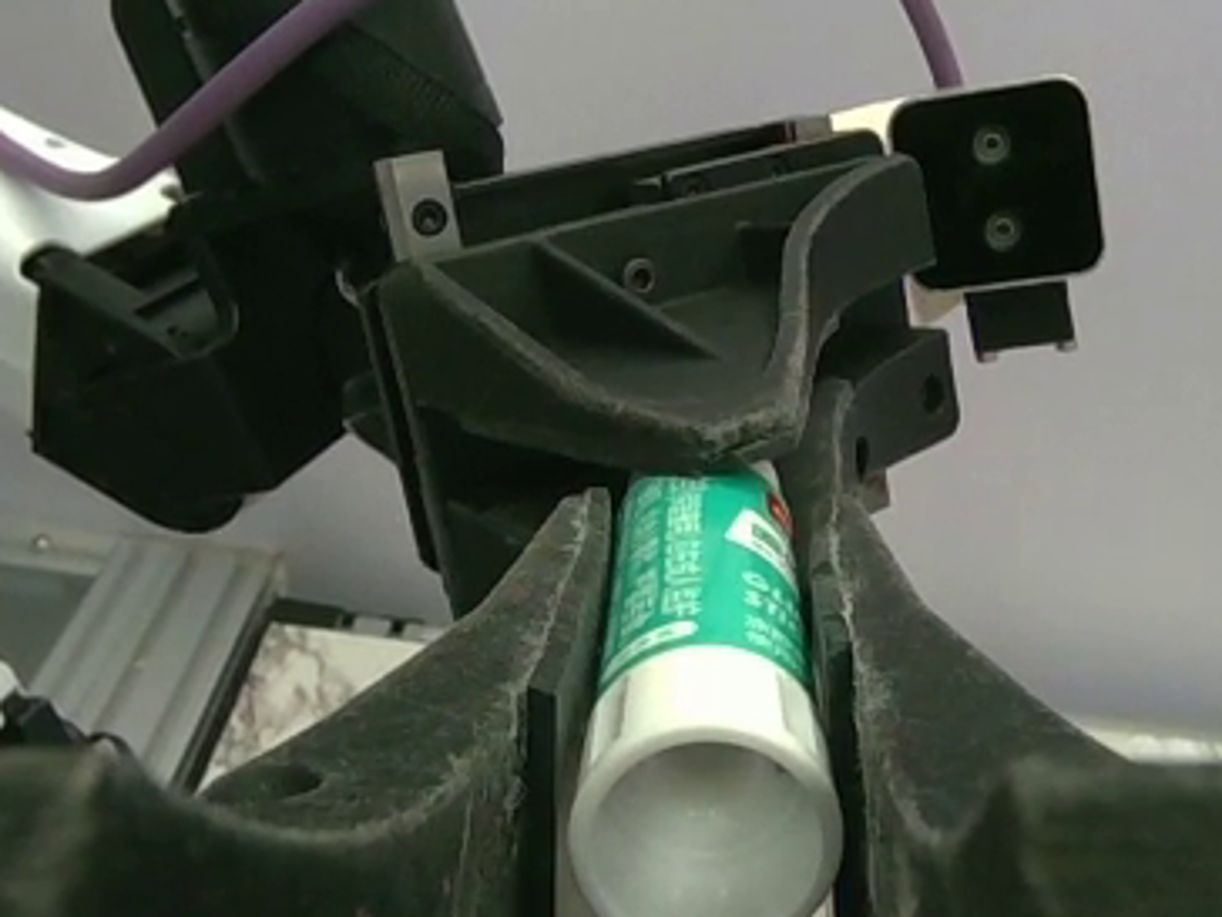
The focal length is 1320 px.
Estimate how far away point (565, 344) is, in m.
0.19
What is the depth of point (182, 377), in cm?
29.5
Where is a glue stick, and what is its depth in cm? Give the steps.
Pixel: (710, 807)
Endpoints: (589, 728), (813, 708)
Apparent size = sqrt((813 - 589)**2 + (728 - 708)**2) = 225 px
Real size ~ 1.7 cm
Distance = focal length * real size / apparent size = 1320 * 1.7 / 225 = 10.0 cm
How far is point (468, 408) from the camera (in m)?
0.18
